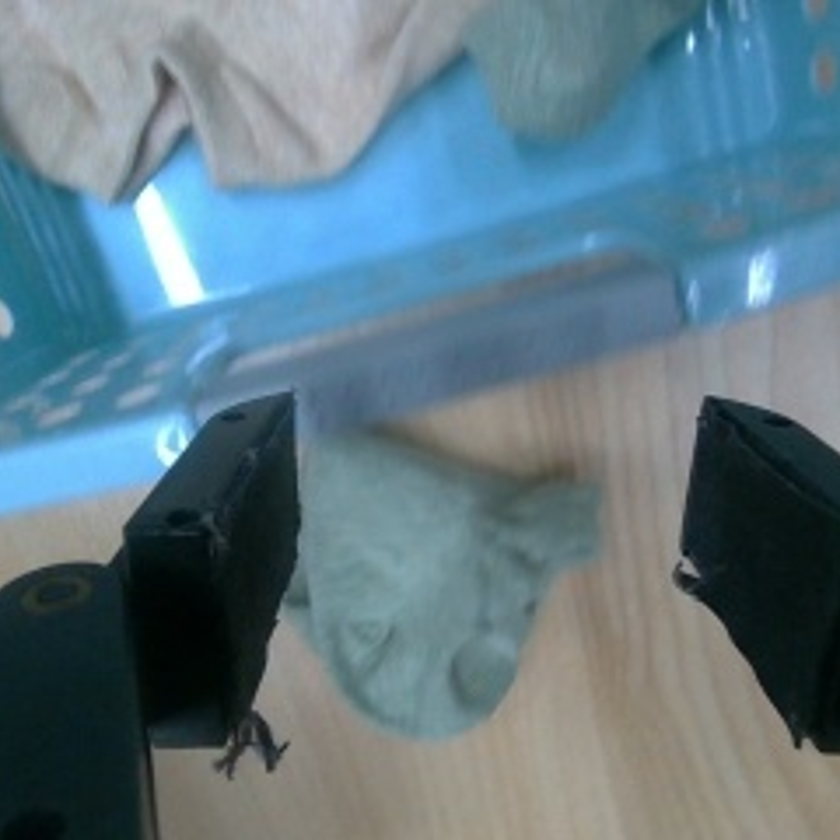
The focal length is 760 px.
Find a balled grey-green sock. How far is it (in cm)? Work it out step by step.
Location: (432, 586)
Edges: (390, 730), (458, 455)
Span in the image = sqrt((458 - 390)^2 + (730 - 455)^2) = 283 px
Physical span ≈ 7.7 cm
Depth = focal length * physical span / span in the image = 760 * 7.7 / 283 = 20.7 cm
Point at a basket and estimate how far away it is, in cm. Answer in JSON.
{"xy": [26, 369], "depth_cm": 17.7}
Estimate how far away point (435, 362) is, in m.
0.12
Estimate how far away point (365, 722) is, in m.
0.24
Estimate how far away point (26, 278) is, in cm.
18.8
